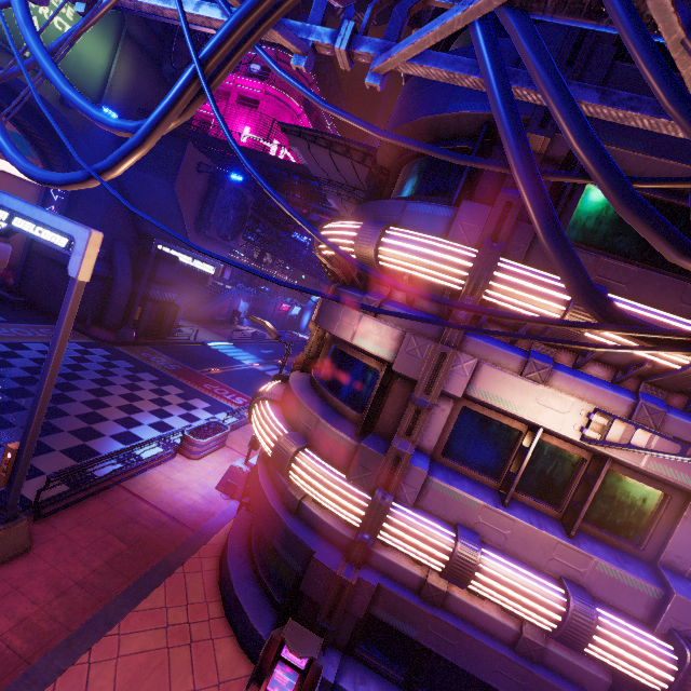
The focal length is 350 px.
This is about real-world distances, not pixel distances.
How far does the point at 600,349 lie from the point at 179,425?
16709 mm

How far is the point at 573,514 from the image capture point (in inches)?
249

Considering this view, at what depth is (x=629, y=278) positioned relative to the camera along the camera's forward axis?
5.66 meters

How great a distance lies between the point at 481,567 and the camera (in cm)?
575

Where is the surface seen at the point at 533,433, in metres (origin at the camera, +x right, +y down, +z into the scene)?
(3.52, 1.64, 6.45)

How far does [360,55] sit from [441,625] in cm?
931

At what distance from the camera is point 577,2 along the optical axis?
301 cm

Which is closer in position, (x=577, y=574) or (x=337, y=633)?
(x=577, y=574)

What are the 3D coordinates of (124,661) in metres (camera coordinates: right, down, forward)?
(-4.15, 5.94, 6.50)

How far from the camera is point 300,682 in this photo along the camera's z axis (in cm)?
622

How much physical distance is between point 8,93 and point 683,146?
93.0 ft

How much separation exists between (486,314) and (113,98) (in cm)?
2724

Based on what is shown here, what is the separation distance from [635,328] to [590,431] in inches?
143

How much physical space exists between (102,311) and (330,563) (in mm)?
25739

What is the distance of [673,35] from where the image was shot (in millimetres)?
2639

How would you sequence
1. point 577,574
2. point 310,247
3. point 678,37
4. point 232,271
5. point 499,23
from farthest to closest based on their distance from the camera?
point 232,271 > point 310,247 > point 499,23 > point 577,574 > point 678,37

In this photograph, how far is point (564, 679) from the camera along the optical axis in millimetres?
6168

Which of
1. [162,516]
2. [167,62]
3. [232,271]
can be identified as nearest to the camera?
[162,516]

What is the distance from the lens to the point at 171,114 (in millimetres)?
4023

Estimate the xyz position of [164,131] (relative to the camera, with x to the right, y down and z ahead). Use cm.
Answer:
(-216, -256, 413)

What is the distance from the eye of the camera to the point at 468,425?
22.8 ft

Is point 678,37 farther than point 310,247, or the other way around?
point 310,247

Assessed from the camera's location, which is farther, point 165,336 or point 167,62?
point 165,336
